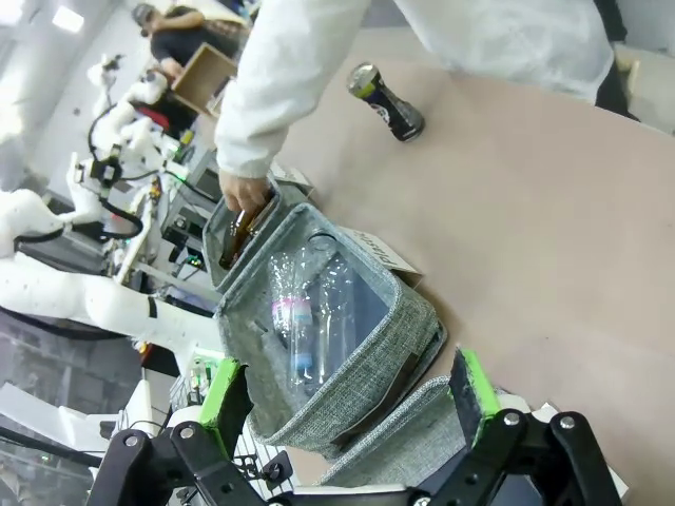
(1) What's the camera's distance to point (205, 235)? Use millimetres.
Solution: roughly 826 mm
(2) Is point (328, 387) nearer than 100 mm to the camera or not?
Solution: no
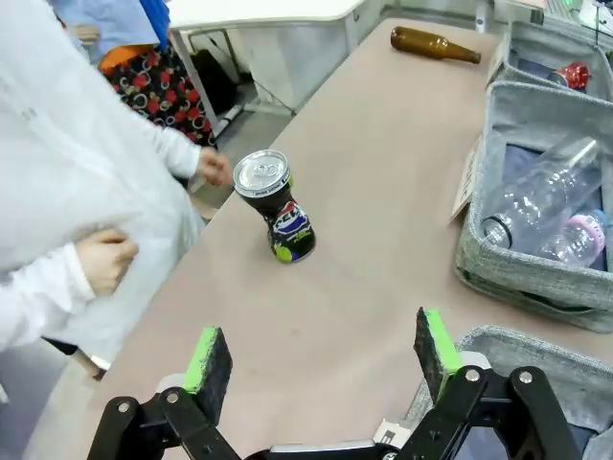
(3) What's the camera's distance to point (146, 276)? Use millimetres.
Solution: roughly 497 mm
(4) Is point (428, 399) nearer than 400 mm to the camera or not?
Solution: yes
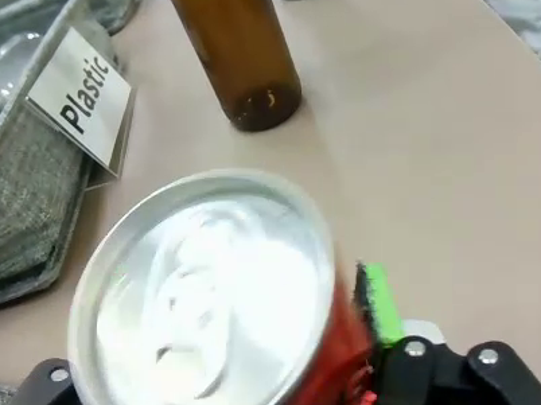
(5) What's the camera's distance to point (370, 186)? Use millimetres.
Solution: roughly 251 mm
(6) Is point (380, 80) nearer than 500 mm to the camera or not?
Solution: yes
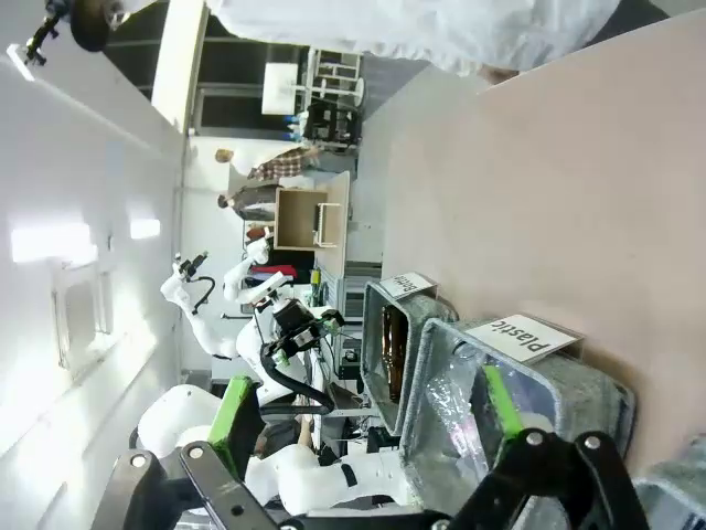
(7) What's the camera's distance to point (620, 214)? Use millimetres.
Solution: roughly 299 mm
(8) Is point (461, 31) nearer than 300 mm to the camera or not?
Solution: no
